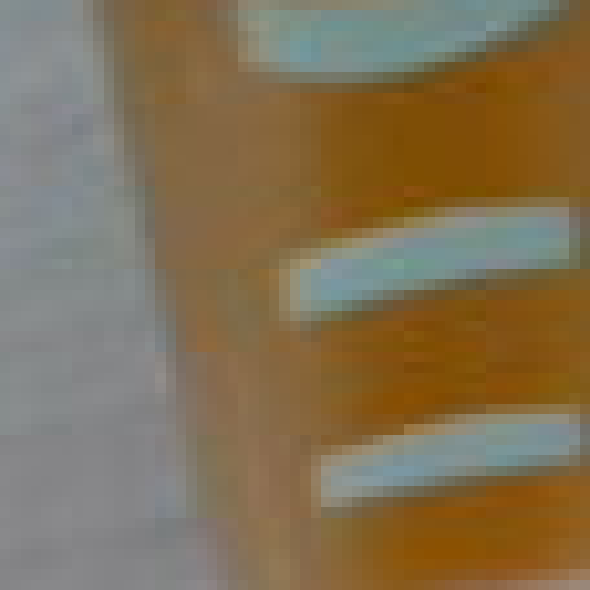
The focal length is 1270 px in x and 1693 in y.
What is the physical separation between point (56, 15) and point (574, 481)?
5.1 centimetres

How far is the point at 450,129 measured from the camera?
0.085 meters

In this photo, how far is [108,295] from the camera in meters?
0.123

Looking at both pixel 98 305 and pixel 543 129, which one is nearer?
pixel 543 129

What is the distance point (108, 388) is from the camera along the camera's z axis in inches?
5.06

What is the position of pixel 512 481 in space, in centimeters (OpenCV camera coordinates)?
(1.7, 1.1, 10.0)

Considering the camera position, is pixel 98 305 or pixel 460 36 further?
pixel 98 305

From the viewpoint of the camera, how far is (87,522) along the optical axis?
13.8cm

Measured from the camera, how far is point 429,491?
10.0 centimetres

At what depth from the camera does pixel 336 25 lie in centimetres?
8.2

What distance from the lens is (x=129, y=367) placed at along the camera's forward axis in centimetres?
12.7

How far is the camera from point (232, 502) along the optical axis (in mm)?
107

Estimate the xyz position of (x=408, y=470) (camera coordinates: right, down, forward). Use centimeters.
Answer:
(0.9, 1.0, 9.9)

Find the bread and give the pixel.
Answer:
[408,67]

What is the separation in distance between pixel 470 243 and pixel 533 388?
1.2cm

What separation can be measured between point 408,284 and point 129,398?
0.046m

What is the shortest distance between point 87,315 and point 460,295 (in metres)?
0.045

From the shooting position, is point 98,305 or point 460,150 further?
point 98,305
